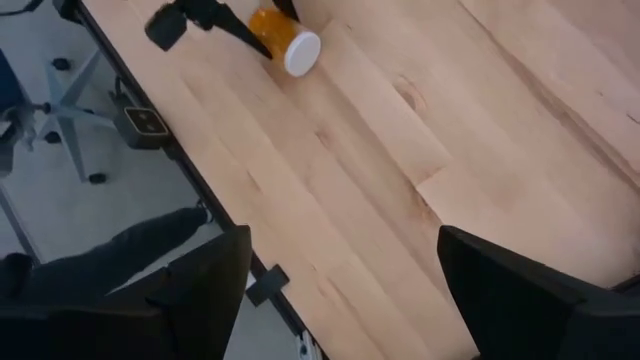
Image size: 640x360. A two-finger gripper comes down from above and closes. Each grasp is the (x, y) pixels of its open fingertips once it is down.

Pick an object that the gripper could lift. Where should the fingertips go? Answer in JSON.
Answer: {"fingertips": [[252, 271], [283, 302]]}

